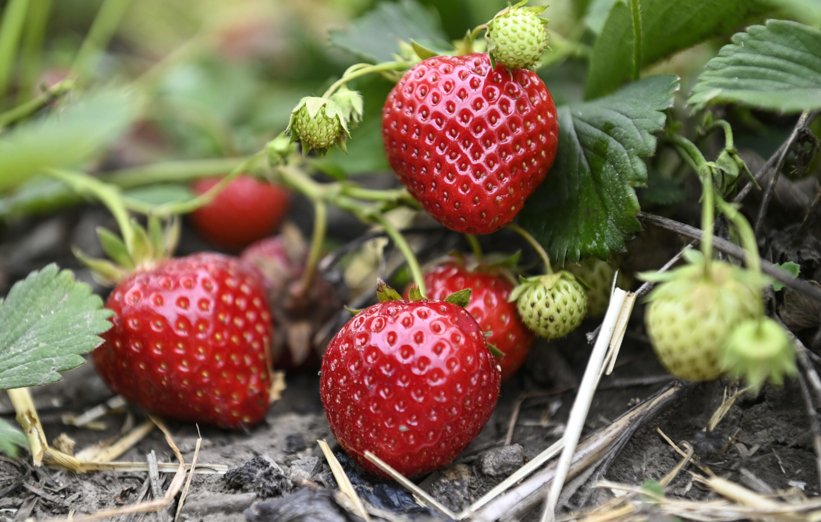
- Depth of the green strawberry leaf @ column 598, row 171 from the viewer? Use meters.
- 0.173 m
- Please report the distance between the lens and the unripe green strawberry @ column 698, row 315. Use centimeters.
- 13.5 cm
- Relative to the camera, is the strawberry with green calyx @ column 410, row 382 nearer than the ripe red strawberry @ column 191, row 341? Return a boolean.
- true
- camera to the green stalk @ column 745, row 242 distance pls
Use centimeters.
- 14.5 cm
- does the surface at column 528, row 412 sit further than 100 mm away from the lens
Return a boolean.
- true
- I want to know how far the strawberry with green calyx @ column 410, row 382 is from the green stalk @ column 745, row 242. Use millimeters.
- 64 mm
